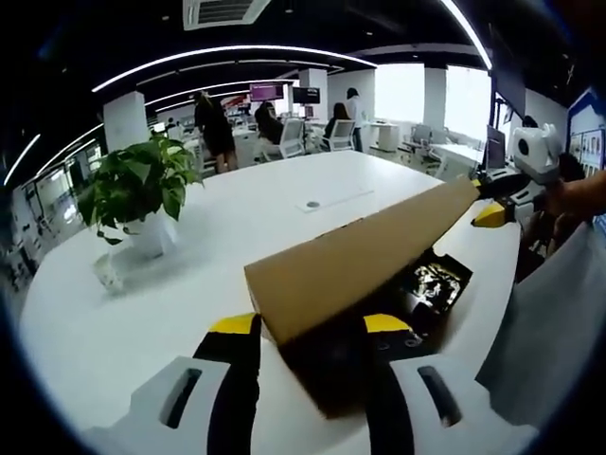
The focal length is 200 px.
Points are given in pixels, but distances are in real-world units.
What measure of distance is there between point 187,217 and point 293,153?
2391mm

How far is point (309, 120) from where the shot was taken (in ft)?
12.58

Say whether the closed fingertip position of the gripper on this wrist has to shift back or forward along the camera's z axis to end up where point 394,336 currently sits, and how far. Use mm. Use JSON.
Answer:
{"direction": "back", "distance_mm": 47}

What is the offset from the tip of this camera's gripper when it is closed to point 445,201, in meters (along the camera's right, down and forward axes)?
(0.152, -0.078, 0.059)

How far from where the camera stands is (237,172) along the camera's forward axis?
3.178 ft

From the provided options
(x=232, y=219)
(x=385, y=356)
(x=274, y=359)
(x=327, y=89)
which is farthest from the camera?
(x=327, y=89)

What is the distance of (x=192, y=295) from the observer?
13.07 inches

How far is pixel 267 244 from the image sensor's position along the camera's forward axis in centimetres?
47.0

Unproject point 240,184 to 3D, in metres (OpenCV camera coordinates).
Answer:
(-0.303, -0.182, 0.821)

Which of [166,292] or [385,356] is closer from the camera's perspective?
[385,356]

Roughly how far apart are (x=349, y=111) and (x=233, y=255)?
358.0 centimetres

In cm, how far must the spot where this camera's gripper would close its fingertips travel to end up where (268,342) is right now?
19.6

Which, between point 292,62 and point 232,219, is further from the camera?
point 292,62

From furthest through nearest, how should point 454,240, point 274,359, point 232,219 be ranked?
point 232,219 → point 454,240 → point 274,359

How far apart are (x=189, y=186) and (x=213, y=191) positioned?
0.21 m

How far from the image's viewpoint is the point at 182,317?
28.6 centimetres

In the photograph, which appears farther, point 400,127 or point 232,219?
point 400,127

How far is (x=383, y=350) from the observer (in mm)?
69

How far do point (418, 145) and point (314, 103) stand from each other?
253.2 cm

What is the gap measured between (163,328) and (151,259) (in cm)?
24.2

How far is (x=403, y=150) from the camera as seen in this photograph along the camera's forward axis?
4.49 meters

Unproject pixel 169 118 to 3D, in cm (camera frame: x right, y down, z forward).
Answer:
(-456.1, -347.2, 460.2)

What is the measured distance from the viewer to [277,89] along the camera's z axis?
2.92 meters

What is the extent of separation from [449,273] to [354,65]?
7015 millimetres

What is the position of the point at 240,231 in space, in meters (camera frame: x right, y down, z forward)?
(-0.187, 0.014, 0.515)

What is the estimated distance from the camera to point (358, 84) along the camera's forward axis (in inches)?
200.96

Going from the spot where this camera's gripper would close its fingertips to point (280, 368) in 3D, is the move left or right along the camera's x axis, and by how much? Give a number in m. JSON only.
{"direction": "left", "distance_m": 0.038}
